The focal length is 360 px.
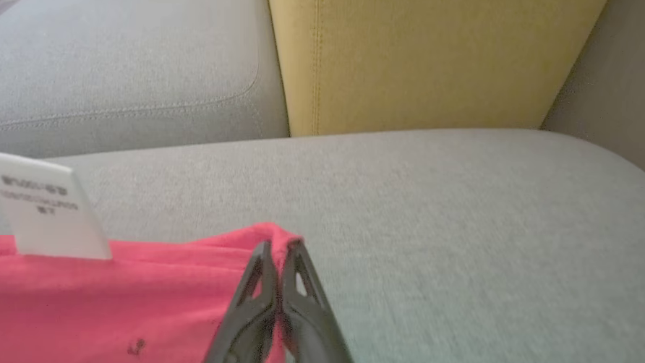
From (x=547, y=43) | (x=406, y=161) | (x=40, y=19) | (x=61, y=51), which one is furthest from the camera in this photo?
(x=40, y=19)

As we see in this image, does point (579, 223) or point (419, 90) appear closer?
point (579, 223)

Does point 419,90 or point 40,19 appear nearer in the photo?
point 419,90

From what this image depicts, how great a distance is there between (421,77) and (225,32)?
31.7 cm

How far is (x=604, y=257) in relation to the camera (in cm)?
22.1

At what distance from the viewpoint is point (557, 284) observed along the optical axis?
0.659 ft

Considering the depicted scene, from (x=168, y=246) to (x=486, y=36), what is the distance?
347 mm

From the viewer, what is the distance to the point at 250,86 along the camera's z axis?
46.8 cm

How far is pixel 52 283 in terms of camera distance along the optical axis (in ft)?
0.49

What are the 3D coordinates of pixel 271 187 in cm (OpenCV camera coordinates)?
(-3.6, 0.4, 25.1)

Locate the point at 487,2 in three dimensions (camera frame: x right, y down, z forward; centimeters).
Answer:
(14.3, -15.6, 34.8)

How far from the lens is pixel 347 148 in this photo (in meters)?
0.31

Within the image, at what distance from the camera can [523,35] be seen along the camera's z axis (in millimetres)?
376

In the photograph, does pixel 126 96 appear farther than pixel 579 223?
Yes

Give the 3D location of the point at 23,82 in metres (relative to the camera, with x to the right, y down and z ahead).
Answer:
(-0.381, -0.130, 0.419)

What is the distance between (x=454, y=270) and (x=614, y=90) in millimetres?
331

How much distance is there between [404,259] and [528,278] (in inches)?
2.60

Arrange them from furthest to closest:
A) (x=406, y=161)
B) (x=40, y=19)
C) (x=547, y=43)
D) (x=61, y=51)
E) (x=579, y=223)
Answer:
(x=40, y=19) > (x=61, y=51) > (x=547, y=43) > (x=406, y=161) > (x=579, y=223)

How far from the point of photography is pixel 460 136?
338mm

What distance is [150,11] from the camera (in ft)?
1.90

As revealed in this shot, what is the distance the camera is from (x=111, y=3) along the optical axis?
60.3 centimetres

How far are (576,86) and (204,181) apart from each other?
423mm

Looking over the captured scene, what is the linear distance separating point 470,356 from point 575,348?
0.171 feet
